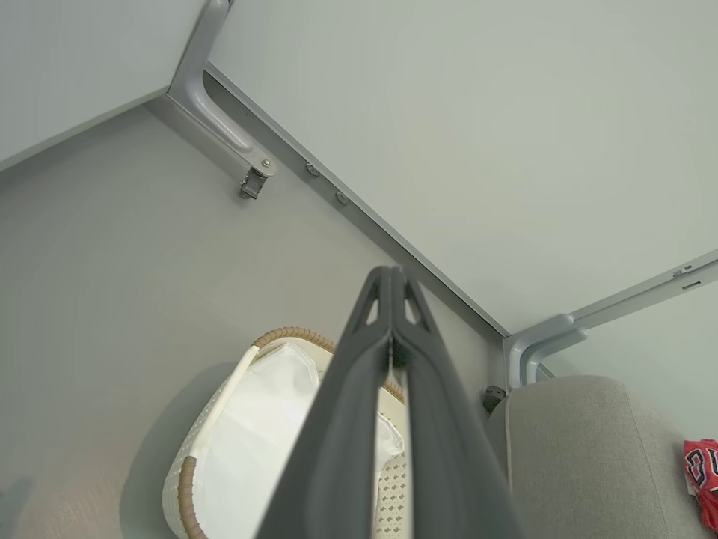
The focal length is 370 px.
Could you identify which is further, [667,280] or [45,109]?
[667,280]

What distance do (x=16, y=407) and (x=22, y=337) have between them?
8.1 cm

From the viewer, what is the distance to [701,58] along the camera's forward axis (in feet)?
1.698

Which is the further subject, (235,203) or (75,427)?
(235,203)

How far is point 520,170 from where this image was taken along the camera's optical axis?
2.352 ft

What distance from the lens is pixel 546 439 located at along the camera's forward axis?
24.46 inches

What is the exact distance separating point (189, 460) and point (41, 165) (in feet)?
1.604

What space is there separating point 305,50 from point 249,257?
40.4cm

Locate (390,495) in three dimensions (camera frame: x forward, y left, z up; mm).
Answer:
(500, -45, -323)

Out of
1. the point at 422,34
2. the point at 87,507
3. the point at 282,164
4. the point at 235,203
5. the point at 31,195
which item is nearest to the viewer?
the point at 87,507

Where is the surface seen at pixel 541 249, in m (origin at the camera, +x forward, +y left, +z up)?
(0.810, -0.420, 0.047)

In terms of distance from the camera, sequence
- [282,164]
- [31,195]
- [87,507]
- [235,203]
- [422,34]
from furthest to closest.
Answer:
1. [282,164]
2. [235,203]
3. [422,34]
4. [31,195]
5. [87,507]

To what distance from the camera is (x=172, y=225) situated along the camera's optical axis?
62.1 centimetres

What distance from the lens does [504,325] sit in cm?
97.7

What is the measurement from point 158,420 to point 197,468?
0.127 metres

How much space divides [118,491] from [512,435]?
2.119 feet

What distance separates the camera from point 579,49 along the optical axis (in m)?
0.570

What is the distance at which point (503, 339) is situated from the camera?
100.7 cm

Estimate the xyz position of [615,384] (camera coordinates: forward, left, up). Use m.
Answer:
(0.629, -0.478, -0.214)

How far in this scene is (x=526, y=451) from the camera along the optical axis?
637 mm

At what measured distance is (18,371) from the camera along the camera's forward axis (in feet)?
1.326

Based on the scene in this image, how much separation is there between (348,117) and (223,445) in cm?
62.6

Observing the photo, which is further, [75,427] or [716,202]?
[716,202]
